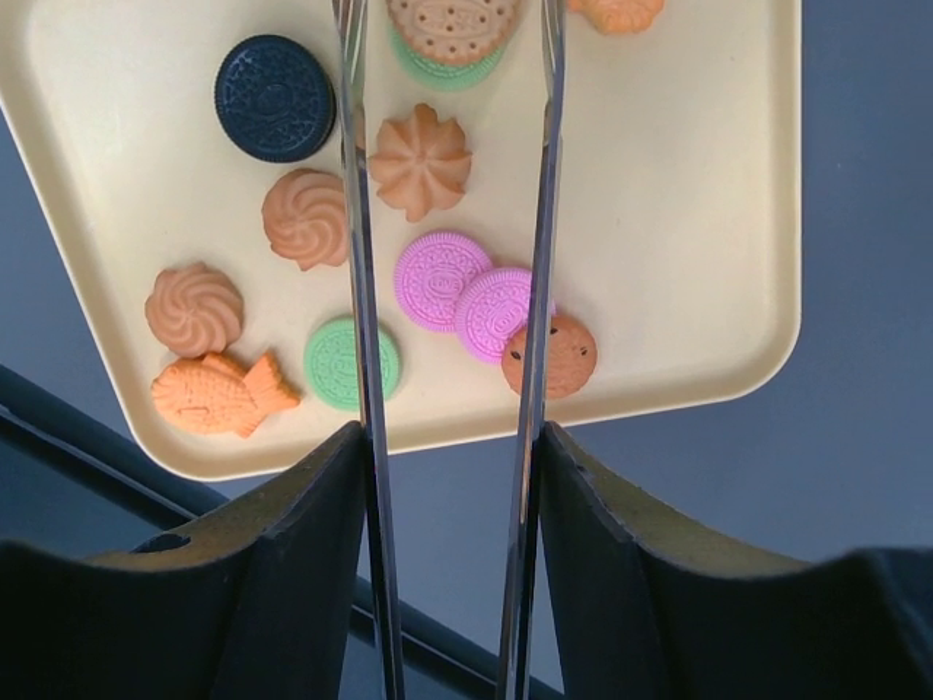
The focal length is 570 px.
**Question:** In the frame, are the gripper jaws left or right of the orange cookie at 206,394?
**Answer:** Right

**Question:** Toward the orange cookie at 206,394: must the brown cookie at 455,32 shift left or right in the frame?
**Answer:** Left

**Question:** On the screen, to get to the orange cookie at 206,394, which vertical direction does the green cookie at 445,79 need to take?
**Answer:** Down

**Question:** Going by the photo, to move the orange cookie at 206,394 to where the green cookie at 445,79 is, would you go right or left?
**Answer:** Right

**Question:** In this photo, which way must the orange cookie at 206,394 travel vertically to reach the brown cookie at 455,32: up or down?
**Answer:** Up

